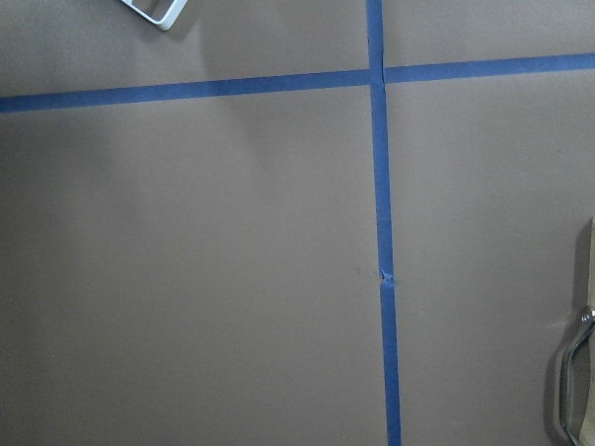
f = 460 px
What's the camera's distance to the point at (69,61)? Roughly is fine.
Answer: 12 in
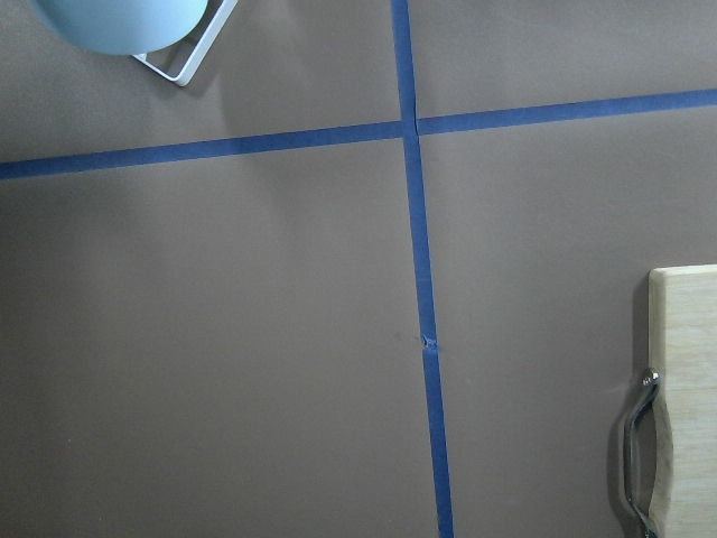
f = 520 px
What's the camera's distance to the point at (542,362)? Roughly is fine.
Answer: 13 in
